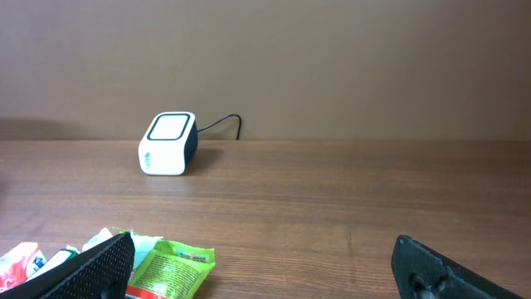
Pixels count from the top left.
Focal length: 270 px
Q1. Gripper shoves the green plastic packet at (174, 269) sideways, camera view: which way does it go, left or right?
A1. left

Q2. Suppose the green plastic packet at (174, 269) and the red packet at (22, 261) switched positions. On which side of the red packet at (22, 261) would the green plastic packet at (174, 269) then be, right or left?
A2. left

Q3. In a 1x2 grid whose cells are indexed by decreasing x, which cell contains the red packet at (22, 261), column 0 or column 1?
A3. column 1

